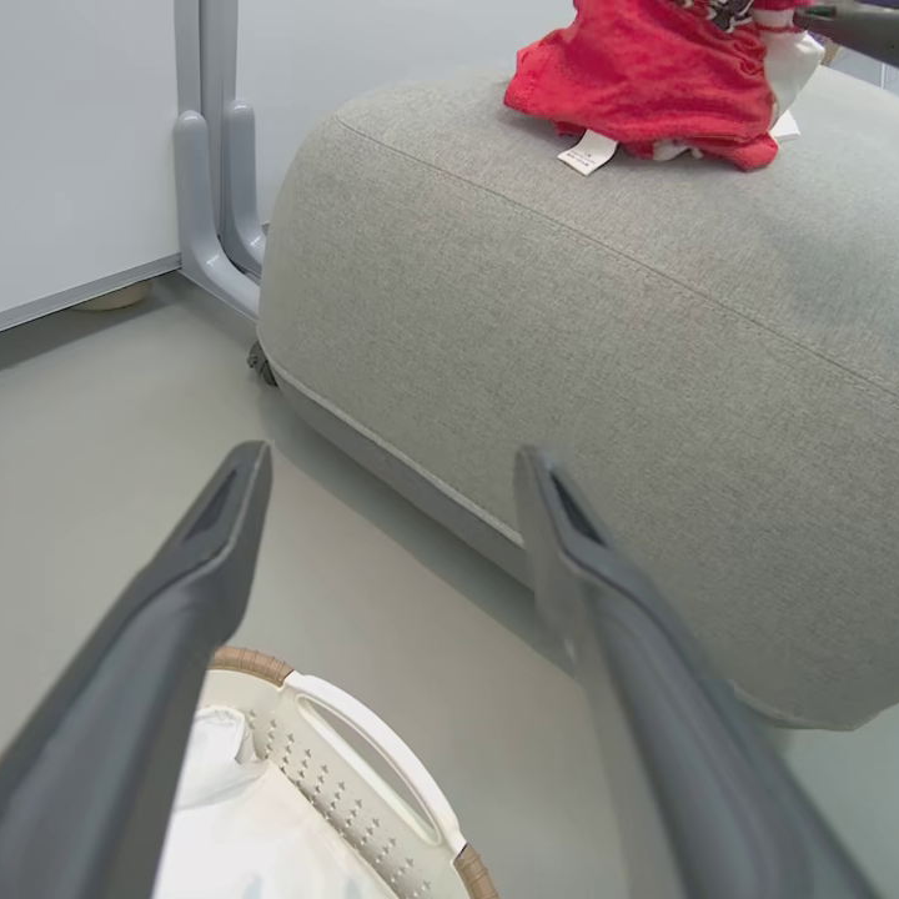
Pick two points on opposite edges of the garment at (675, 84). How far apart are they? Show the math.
Real span ≈ 17.9 cm
Endpoints: (510, 84), (800, 84)
Span in pixels = 800 - 510 = 290 px
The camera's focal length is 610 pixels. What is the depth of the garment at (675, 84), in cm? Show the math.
Depth = focal length × real span / span in pixels = 610 × 17.9 / 290 = 37.7 cm
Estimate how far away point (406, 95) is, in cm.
44.7
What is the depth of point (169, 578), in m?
0.084
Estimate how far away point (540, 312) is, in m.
0.377
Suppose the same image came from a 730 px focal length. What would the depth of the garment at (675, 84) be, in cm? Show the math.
Depth = focal length × real span / span in pixels = 730 × 17.9 / 290 = 45.1 cm
